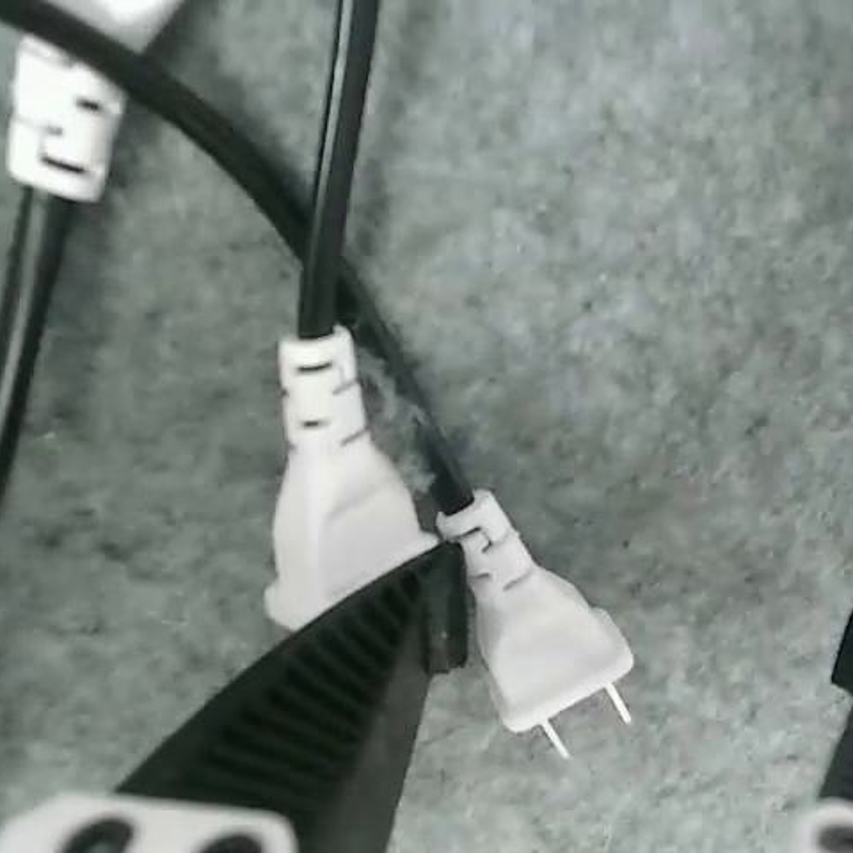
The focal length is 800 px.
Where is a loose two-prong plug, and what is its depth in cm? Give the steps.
Position in the image: (542, 645)
Edges: (468, 508), (576, 702)
Size in pixels = √((576 - 468)² + (702 - 508)²) = 222 px
Physical size ≈ 3.8 cm
Distance from the camera = focal length × physical size / size in pixels = 800 × 3.8 / 222 = 13.7 cm
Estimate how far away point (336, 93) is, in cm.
10.0
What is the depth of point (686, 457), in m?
0.143
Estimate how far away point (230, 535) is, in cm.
12.7
